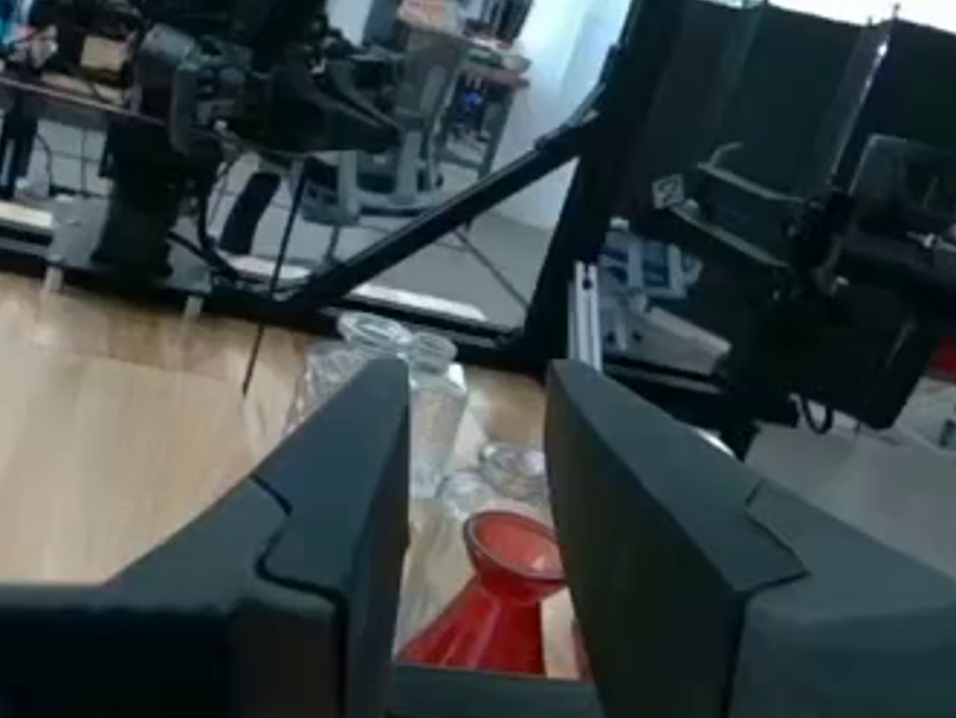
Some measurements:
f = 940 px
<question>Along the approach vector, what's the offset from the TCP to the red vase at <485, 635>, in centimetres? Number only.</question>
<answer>16</answer>
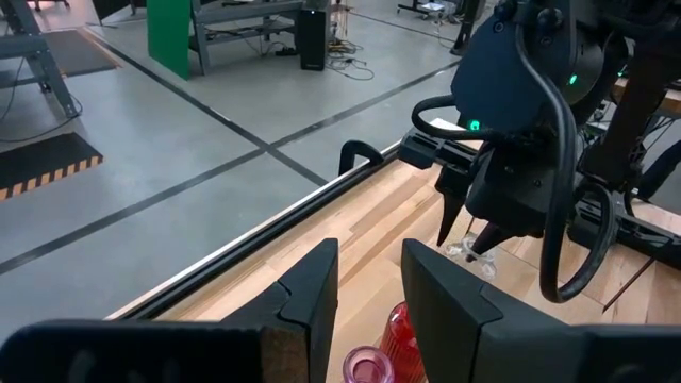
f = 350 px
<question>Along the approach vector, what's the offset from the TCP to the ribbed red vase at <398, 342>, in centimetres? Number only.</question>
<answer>13</answer>
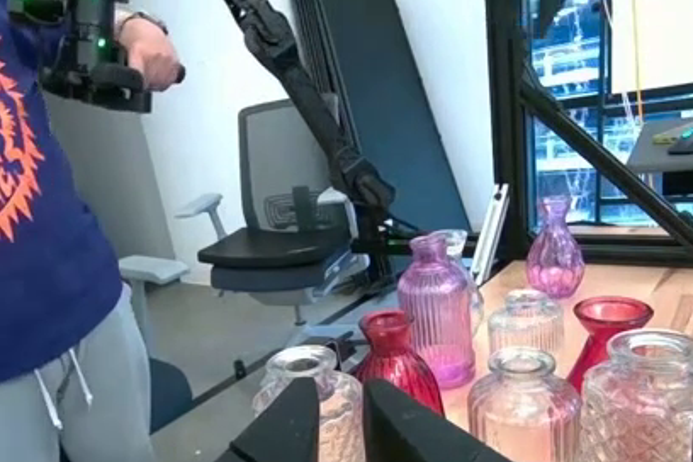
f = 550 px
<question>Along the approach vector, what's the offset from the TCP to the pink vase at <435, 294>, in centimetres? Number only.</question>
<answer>34</answer>
